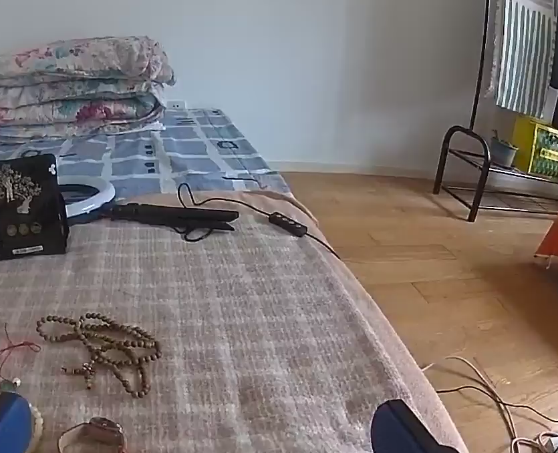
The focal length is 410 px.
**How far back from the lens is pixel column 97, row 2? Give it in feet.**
4.6 feet

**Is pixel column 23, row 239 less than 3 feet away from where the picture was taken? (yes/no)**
Yes

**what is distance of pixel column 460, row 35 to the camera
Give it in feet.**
6.3 feet

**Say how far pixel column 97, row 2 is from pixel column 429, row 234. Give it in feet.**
5.4 feet

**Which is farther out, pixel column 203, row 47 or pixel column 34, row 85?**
Pixel column 203, row 47

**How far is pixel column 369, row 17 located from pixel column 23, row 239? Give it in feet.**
6.0 feet

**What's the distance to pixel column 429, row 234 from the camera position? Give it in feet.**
5.2 feet

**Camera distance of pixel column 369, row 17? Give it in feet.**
5.8 feet

